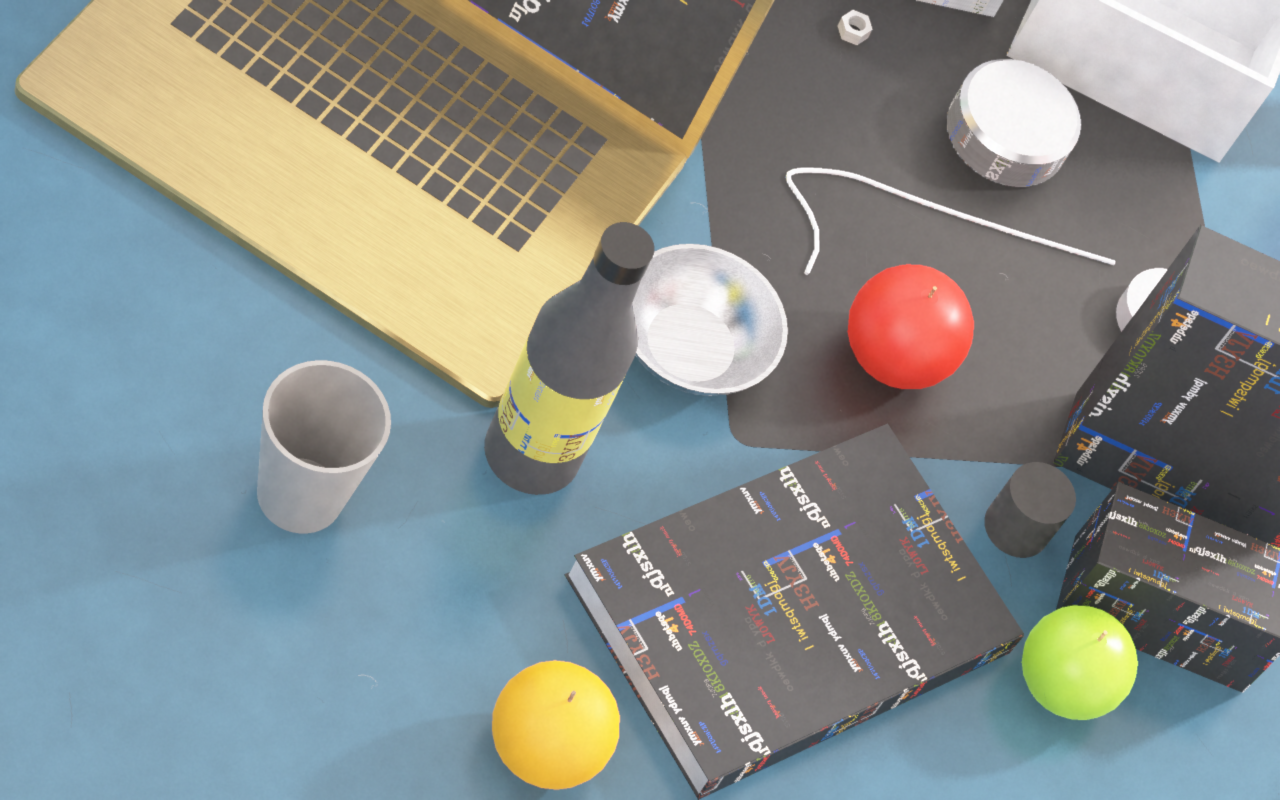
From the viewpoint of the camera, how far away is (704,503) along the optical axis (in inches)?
73.70

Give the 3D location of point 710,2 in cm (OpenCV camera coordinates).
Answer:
(4.4, -24.6, 194.3)

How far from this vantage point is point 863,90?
209.7cm

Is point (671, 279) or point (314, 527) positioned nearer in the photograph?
point (314, 527)

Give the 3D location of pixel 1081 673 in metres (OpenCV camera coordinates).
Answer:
(0.260, 0.161, 1.843)

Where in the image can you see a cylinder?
(1030, 509)

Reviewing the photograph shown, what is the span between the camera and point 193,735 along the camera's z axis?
174.2 cm

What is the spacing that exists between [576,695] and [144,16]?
53.8 cm

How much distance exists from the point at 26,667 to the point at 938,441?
0.59 metres

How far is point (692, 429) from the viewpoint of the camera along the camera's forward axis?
1.93 meters

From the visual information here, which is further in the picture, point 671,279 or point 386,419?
point 671,279

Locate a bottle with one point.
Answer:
(570, 369)

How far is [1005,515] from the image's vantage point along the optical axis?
1.92m

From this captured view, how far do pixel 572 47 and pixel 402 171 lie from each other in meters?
0.14

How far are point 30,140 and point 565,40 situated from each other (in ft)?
1.14

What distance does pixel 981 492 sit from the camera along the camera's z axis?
1.96 m

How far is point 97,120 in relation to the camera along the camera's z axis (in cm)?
191.6

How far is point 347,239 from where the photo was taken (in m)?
1.92
